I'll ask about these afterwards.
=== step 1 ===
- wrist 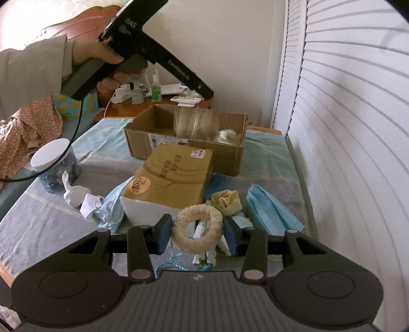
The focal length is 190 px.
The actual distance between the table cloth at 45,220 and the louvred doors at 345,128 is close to 49.4 cm.
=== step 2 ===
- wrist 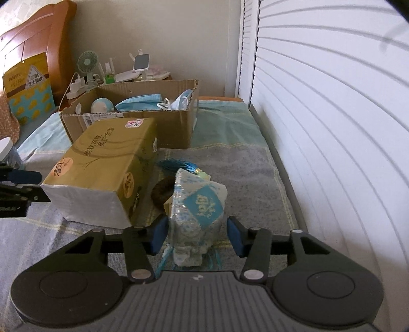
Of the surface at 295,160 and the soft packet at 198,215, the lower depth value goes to the soft packet at 198,215.
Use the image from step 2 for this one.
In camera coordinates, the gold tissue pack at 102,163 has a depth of 16.1 cm.
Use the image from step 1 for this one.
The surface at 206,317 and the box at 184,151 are 26.4 cm apart.
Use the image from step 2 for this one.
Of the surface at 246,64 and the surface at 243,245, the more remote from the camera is the surface at 246,64.
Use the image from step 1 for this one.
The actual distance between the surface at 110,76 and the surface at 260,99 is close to 90.2 cm.
